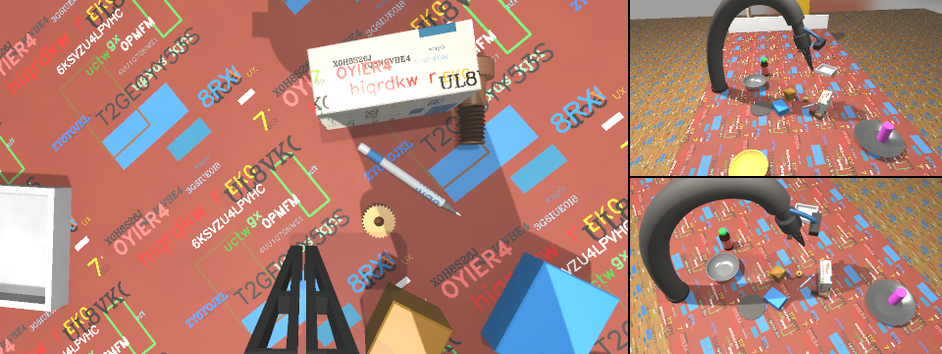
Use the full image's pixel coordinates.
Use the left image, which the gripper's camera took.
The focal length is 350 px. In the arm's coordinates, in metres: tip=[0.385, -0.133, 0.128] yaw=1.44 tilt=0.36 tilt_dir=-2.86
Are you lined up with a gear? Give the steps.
Gear: at (381, 226)
Going straight down, the gripper lands at: (334, 207)
Offset right in the image: about 0.039 m
Offset up in the image: about -0.012 m
Image right, in the arm's axes = (cos(yaw), sin(yaw)) = (cos(1.44), sin(1.44)) = (0.130, 0.991)
Image up, in the arm's axes = (-sin(yaw), cos(yaw)) = (-0.991, 0.130)
Move = offset right * image right + offset up * image up = 0.039 * (0.130, 0.991) + (-0.012) * (-0.991, 0.130) = (0.017, 0.037) m
Target = tip + move = (0.385, -0.133) + (0.017, 0.037) = (0.402, -0.096) m
Distance to move = sqrt(0.017^2 + 0.037^2) = 0.041 m
Lined up (within 0.02 m)? 0.041 >= 0.02, so no
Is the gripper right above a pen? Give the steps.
Pen: at (405, 177)
Going straight down, the gripper lands at: (334, 207)
Offset right in the image: about 0.058 m
Offset up in the image: about 0.027 m
Image right, in the arm's axes = (cos(yaw), sin(yaw)) = (cos(1.44), sin(1.44)) = (0.130, 0.991)
Image up, in the arm's axes = (-sin(yaw), cos(yaw)) = (-0.991, 0.130)
Move = offset right * image right + offset up * image up = 0.058 * (0.130, 0.991) + 0.027 * (-0.991, 0.130) = (-0.019, 0.061) m
Target = tip + move = (0.385, -0.133) + (-0.019, 0.061) = (0.366, -0.072) m
Distance to move = sqrt((-0.019)^2 + 0.061^2) = 0.064 m
Lined up (within 0.02 m)? 0.064 >= 0.02, so no
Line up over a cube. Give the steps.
Cube: at (405, 326)
Going straight down, the gripper lands at: (334, 207)
Offset right in the image: about 0.056 m
Offset up in the image: about -0.077 m
Image right, in the arm's axes = (cos(yaw), sin(yaw)) = (cos(1.44), sin(1.44)) = (0.130, 0.991)
Image up, in the arm's axes = (-sin(yaw), cos(yaw)) = (-0.991, 0.130)
Move = offset right * image right + offset up * image up = 0.056 * (0.130, 0.991) + (-0.077) * (-0.991, 0.130) = (0.084, 0.045) m
Target = tip + move = (0.385, -0.133) + (0.084, 0.045) = (0.469, -0.088) m
Distance to move = sqrt(0.084^2 + 0.045^2) = 0.095 m
Lined up before the move (within 0.02 m)? 0.095 >= 0.02, so no
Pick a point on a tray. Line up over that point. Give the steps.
Tray: at (30, 246)
Going straight down, the gripper lands at: (334, 207)
Offset right in the image: about -0.287 m
Offset up in the image: about -0.046 m
Image right, in the arm's axes = (cos(yaw), sin(yaw)) = (cos(1.44), sin(1.44)) = (0.130, 0.991)
Image up, in the arm's axes = (-sin(yaw), cos(yaw)) = (-0.991, 0.130)
Move = offset right * image right + offset up * image up = -0.287 * (0.130, 0.991) + (-0.046) * (-0.991, 0.130) = (0.008, -0.290) m
Target = tip + move = (0.385, -0.133) + (0.008, -0.290) = (0.393, -0.423) m
Distance to move = sqrt(0.008^2 + (-0.290)^2) = 0.290 m
Lined up before the move (within 0.02 m)? 0.290 >= 0.02, so no
